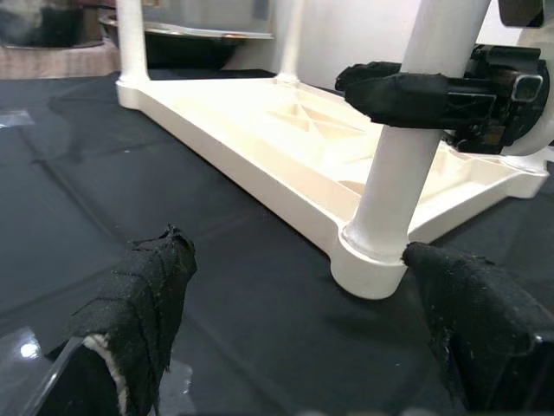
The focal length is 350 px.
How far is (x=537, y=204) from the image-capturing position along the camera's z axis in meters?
0.386

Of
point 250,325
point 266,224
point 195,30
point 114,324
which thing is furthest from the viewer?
point 195,30

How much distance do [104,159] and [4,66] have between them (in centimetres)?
67.9

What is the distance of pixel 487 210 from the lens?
35.9 centimetres

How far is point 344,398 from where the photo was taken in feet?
0.540

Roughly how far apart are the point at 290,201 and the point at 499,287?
0.212 meters

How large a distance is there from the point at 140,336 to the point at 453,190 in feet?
1.267

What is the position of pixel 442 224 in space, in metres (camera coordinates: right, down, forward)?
(0.127, 0.012, 0.273)

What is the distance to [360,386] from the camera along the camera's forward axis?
171mm

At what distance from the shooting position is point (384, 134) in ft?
0.631

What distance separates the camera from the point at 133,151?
375 mm

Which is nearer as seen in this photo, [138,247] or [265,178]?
[138,247]

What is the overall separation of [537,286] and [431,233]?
0.086 m

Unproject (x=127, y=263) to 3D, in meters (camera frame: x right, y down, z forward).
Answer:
(-0.034, 0.012, 0.078)

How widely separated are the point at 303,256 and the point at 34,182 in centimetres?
23.7

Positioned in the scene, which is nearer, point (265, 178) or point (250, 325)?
point (250, 325)

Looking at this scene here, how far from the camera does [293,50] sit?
659 millimetres

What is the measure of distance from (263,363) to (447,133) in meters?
0.157

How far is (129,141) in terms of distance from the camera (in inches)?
15.53

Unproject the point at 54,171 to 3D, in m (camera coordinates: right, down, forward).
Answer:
(-0.205, -0.035, 0.318)

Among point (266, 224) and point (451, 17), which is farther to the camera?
point (266, 224)

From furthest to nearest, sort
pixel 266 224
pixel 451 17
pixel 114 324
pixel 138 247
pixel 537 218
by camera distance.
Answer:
pixel 537 218 > pixel 266 224 > pixel 451 17 > pixel 138 247 > pixel 114 324

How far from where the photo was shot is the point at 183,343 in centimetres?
18.0
